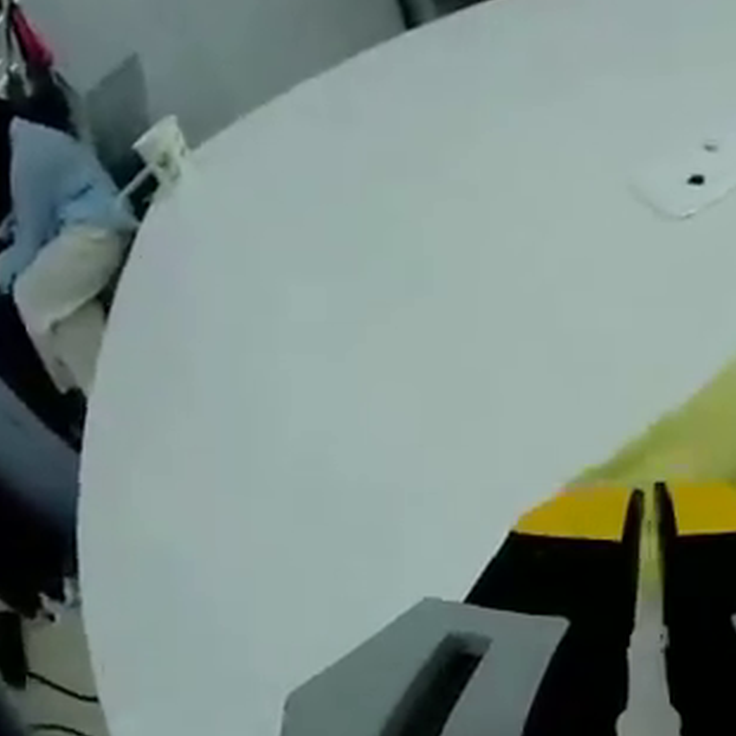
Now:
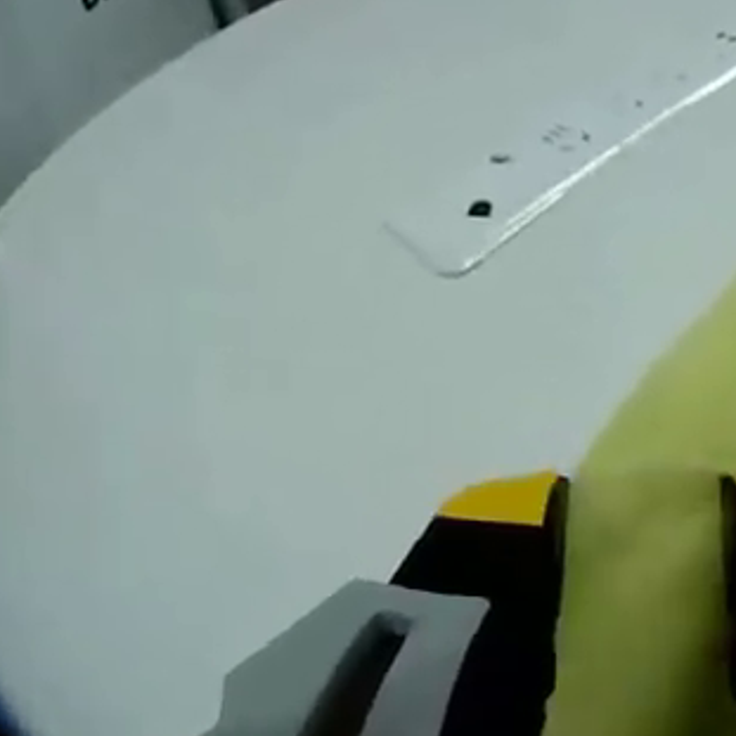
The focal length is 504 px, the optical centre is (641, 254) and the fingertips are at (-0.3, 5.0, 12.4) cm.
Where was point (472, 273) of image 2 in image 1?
[692, 219]
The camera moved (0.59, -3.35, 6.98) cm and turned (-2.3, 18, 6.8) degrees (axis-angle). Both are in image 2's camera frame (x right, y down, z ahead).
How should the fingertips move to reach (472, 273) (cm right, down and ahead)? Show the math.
In image 1: (692, 219)
Lens distortion: small
With the camera's turn undone = (692, 219) rotated by (2.3, -18, -6.8) degrees = (526, 201)
Parallax in y = 201 − 273 = -72 px
Pixels from centre = 201 − 254 = -53 px
Depth = (focal length × move down − pixels from centre × move ahead) / parallax = (504 × (-3.35) − (-53) × 6.98) / (-72) = (-1688.4 − (-369.94)) / (-72) = -1318.46 / (-72) = 18.3 cm
Right of the camera ≈ -6.4 cm
Down from the camera ≈ 0.7 cm
From the fingertips = (right, down, depth) − fingertips = (-6.4, 0.7, 18.3) − (-0.3, 5.0, 12.4) = (-6.1, -4.3, 5.9) cm
Between the fingers? no
